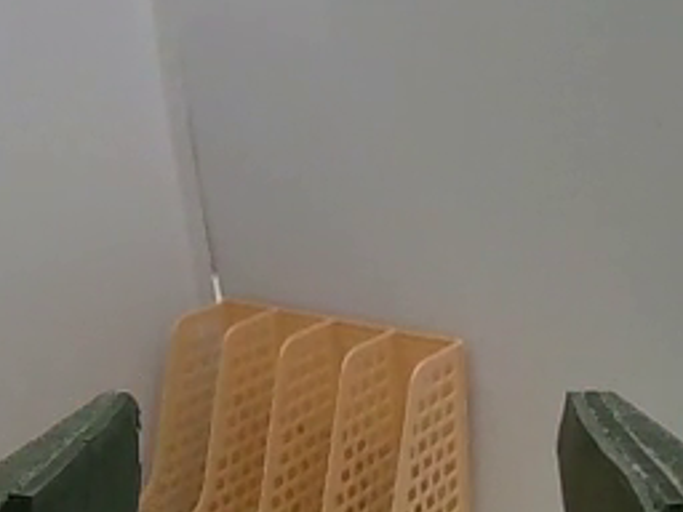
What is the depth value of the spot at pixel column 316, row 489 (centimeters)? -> ~112.8 cm
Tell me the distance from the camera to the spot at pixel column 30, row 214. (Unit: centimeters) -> ~104.1 cm
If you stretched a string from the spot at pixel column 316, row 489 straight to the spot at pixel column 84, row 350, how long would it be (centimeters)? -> ~28.5 cm
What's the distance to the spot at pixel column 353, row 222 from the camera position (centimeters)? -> ~108.0 cm
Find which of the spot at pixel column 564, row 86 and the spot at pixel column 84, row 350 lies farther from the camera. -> The spot at pixel column 84, row 350
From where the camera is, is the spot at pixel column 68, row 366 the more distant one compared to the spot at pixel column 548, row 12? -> Yes
